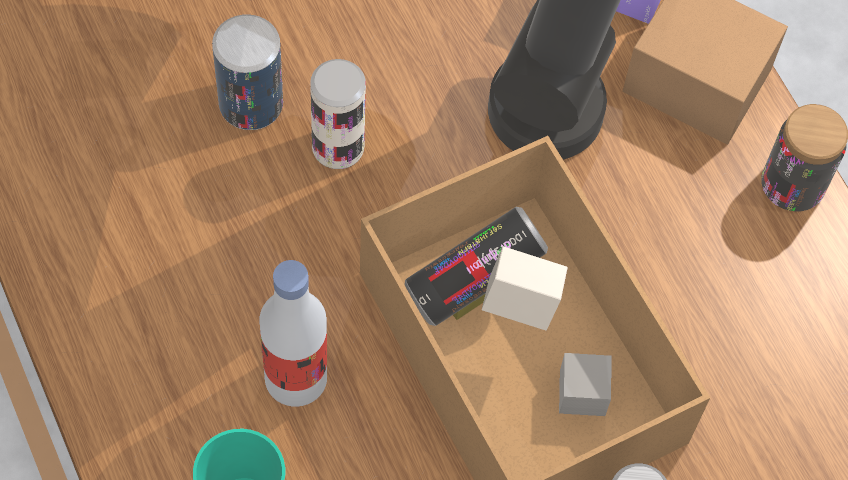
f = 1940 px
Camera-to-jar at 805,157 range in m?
~1.86m

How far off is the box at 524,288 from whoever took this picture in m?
~1.75m

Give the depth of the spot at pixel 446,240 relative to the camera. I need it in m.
~1.93m

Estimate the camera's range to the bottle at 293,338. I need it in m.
~1.71m

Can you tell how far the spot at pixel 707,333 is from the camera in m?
~1.90m

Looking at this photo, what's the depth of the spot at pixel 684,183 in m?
~1.97m

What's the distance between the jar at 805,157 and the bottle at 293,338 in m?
~0.53m

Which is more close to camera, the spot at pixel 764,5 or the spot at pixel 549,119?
the spot at pixel 549,119

